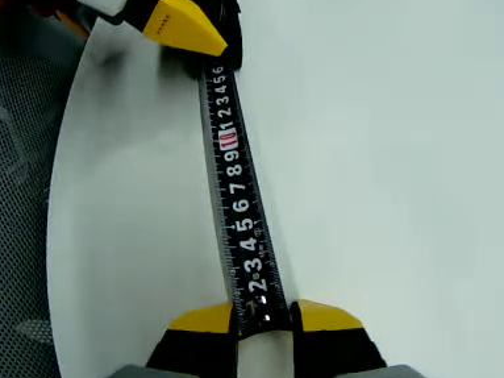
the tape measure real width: 2 cm
